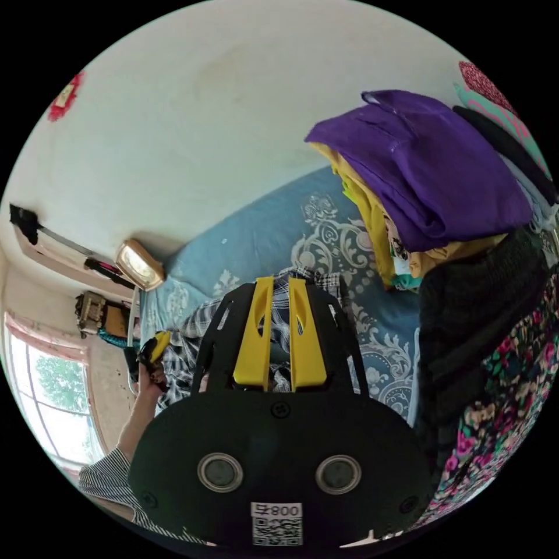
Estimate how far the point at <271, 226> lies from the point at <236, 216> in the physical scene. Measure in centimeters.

The estimated distance from the point at <271, 226> to the point at <236, 216> is 22.8cm.

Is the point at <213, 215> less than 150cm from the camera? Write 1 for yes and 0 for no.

1

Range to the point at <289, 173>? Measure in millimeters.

The depth of the point at <289, 173> is 539mm.

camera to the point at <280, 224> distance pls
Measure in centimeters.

Relative to the camera, the point at <280, 224> sits at a depth of 53.7cm.

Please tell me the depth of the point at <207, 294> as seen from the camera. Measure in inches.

From the lens, the point at <207, 294> is about 24.9in away.

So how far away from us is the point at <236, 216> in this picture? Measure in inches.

The distance between the lens and the point at <236, 216> is 26.5in.

